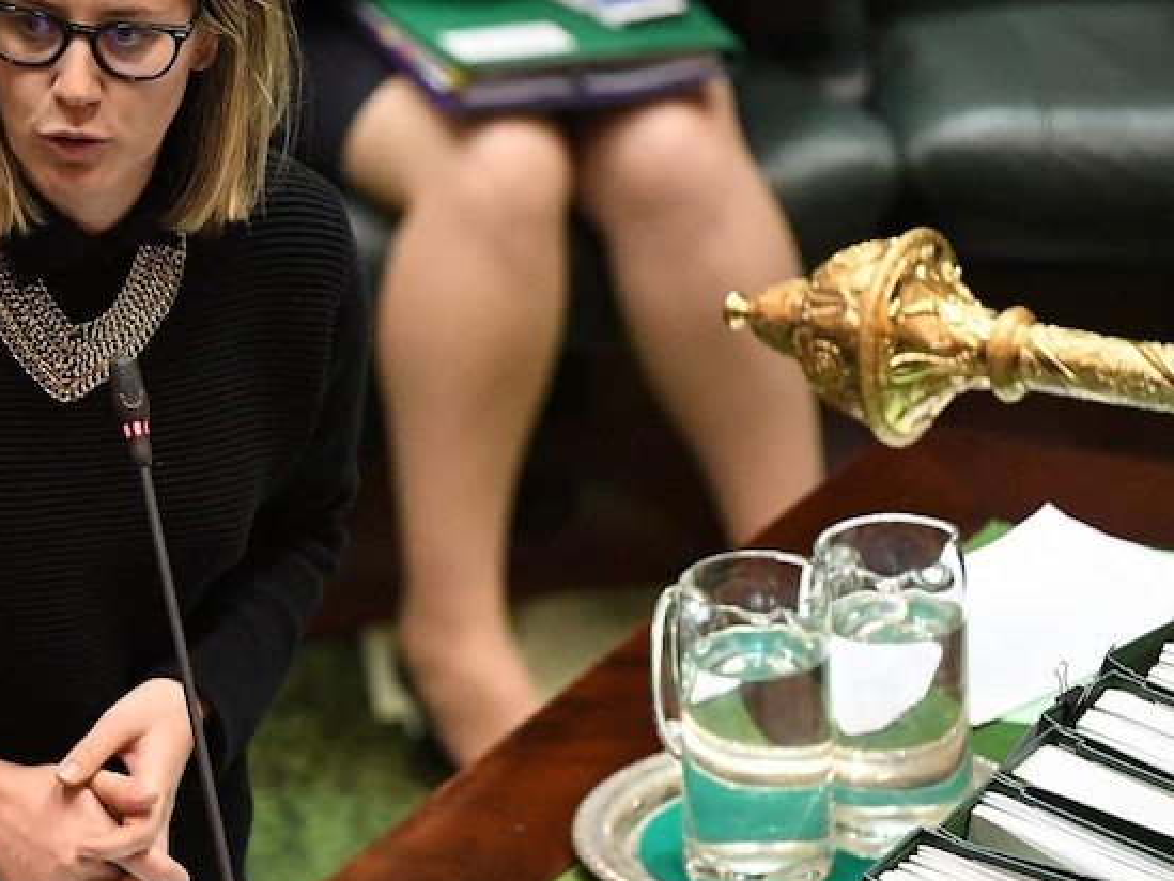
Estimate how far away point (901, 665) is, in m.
6.791
